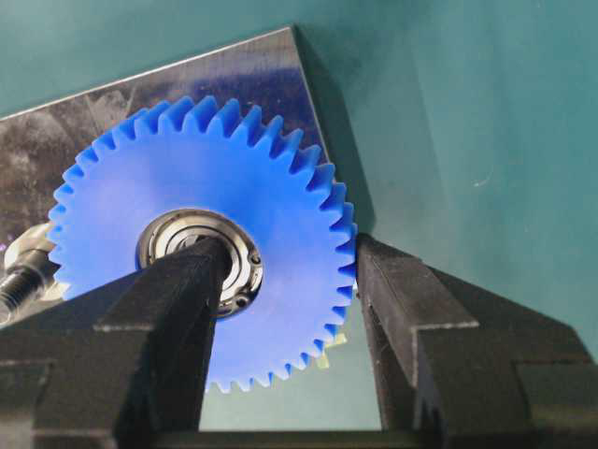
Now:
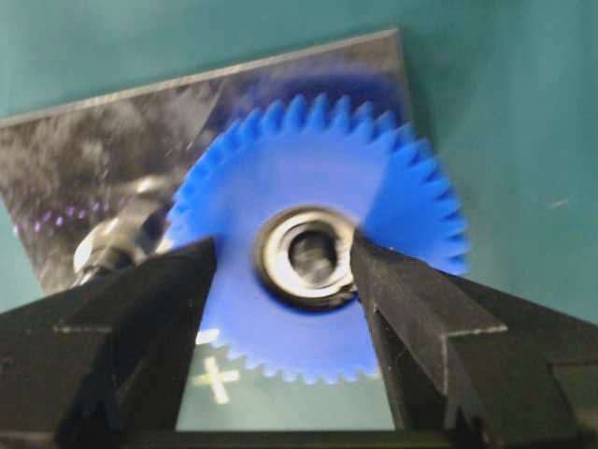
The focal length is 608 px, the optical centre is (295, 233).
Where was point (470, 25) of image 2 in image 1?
[370, 18]
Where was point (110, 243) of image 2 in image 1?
[39, 246]
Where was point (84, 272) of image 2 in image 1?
[9, 272]
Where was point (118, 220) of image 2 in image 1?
[48, 224]
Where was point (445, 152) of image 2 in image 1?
[361, 142]
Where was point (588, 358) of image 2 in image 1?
on the gripper
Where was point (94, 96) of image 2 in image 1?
[25, 110]
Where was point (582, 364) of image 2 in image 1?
on the gripper
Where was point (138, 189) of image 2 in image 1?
hidden
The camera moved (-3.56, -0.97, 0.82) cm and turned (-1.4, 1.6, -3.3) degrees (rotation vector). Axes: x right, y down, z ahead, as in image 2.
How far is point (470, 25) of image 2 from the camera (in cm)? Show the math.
Same point in image 1: (370, 18)
Lens distortion: small
Corrected for the turn = (370, 18) rotated by (1.4, -1.6, 3.3) degrees = (366, 6)
Disparity in x = 366 - 470 = -104 px
Pixels from centre = 366 - 295 = 71 px
Depth = (focal length · move right - pixels from centre · move ahead) / disparity = (608 · (-3.56) - 71 · 0.82) / (-104) = (-2164.48 - 58.22) / (-104) = -2222.7 / (-104) = 21.4 cm
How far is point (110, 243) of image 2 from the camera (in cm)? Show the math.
Same point in image 1: (39, 246)
Lens distortion: small
Corrected for the turn = (39, 246) rotated by (1.4, -1.6, 3.3) degrees = (19, 216)
Disparity in x = 19 - 110 = -91 px
Pixels from centre = 19 - 295 = -276 px
Depth = (focal length · move right - pixels from centre · move ahead) / disparity = (608 · (-3.56) - (-276) · 0.82) / (-91) = (-2164.48 - (-226.32)) / (-91) = -1938.16 / (-91) = 21.3 cm
